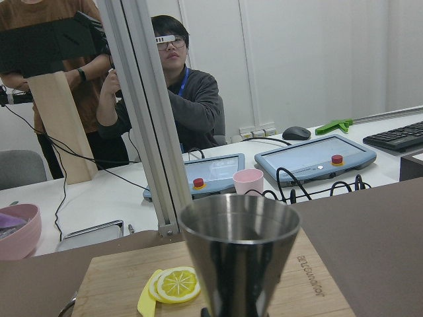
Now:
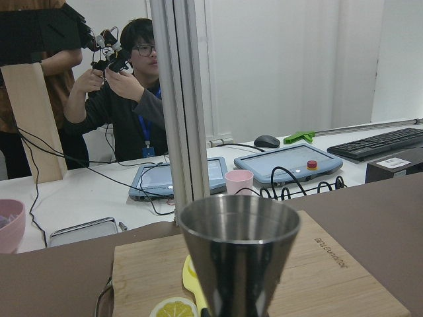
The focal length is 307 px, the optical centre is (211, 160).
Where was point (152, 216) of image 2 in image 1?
hidden
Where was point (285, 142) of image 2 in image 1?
[316, 133]
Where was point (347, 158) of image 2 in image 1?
[384, 149]
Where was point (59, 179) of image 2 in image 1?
[88, 180]
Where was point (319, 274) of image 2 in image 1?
[288, 302]
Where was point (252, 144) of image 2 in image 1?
[280, 137]
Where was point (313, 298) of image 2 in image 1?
out of view
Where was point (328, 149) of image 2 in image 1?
[364, 139]
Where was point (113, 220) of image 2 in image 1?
[120, 224]
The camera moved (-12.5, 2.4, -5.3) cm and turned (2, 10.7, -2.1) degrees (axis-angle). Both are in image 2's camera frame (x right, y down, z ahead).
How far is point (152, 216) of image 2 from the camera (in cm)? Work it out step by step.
Same point in image 1: hidden, so can't triangulate
Depth by eye ~ 80.5 cm
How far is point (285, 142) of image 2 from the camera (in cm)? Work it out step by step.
Same point in image 1: (316, 133)
Lens distortion: small
Corrected for the turn = (316, 133) rotated by (-2, -10.7, 2.1) degrees = (256, 147)
Parallax in x = 256 - 285 = -29 px
Pixels from centre = 256 - 211 = 45 px
Depth = (focal length * move right - pixels from centre * move ahead) / parallax = (307 * (-12.5) - 45 * (-5.3)) / (-29) = (-3837.5 - (-238.5)) / (-29) = -3599 / (-29) = 124.1 cm
